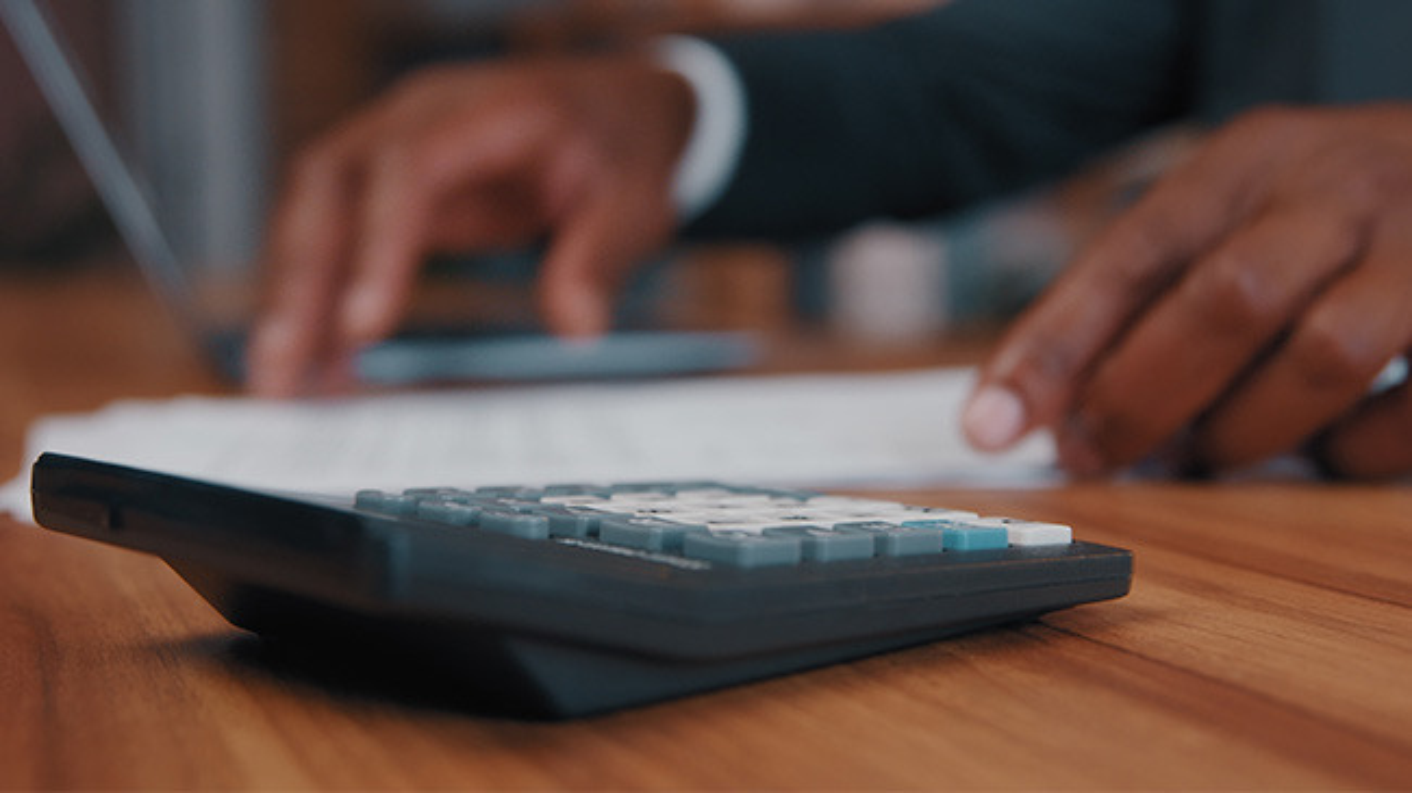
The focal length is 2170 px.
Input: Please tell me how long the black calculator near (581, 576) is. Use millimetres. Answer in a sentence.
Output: The maximum extent of the black calculator near (581, 576) is roughly 177 mm.
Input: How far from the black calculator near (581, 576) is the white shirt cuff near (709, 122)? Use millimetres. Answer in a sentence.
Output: Going straight from the white shirt cuff near (709, 122) to the black calculator near (581, 576) covers 560 mm.
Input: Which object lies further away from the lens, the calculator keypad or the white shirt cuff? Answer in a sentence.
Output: Depth comparison of the calculator keypad and the white shirt cuff: the farther is the white shirt cuff.
